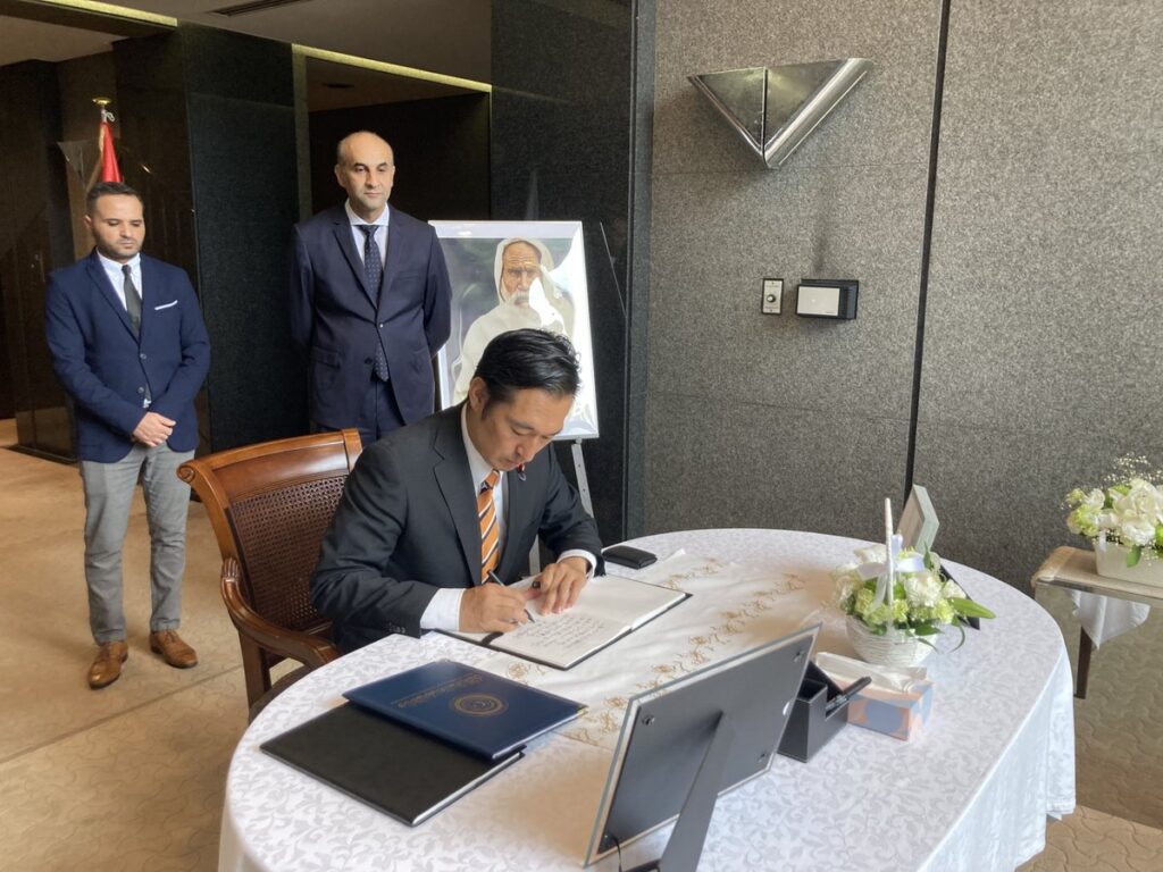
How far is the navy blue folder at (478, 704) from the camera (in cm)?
124.9
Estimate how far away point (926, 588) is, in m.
1.453
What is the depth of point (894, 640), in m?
1.451
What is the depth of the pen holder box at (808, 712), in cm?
120.9
